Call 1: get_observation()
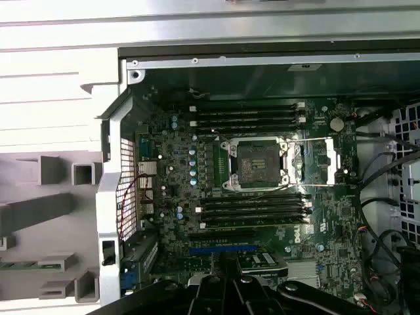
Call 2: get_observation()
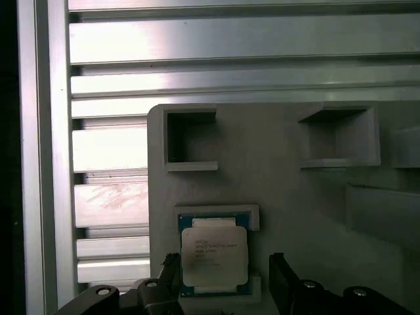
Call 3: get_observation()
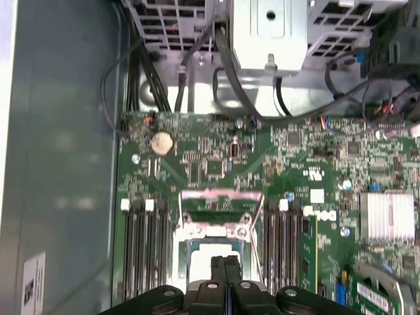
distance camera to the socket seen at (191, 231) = 9.1 inches
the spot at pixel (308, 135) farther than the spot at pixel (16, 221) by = 5.3 inches
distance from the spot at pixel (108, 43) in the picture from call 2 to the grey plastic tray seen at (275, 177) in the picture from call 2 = 6.2 inches
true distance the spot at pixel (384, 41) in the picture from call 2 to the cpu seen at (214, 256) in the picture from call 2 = 8.0 inches
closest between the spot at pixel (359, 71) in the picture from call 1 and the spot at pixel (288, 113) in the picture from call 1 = The spot at pixel (359, 71) in the picture from call 1
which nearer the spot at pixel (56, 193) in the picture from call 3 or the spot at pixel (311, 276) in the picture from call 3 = The spot at pixel (56, 193) in the picture from call 3
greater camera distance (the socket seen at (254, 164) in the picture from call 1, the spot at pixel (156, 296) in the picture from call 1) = The socket seen at (254, 164) in the picture from call 1
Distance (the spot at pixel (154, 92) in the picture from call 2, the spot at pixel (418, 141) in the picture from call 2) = 7.2 inches
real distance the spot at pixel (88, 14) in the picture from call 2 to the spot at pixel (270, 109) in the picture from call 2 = 6.1 inches
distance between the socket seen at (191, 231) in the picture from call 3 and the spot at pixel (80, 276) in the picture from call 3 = 3.6 inches
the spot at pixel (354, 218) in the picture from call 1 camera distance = 14.4 inches
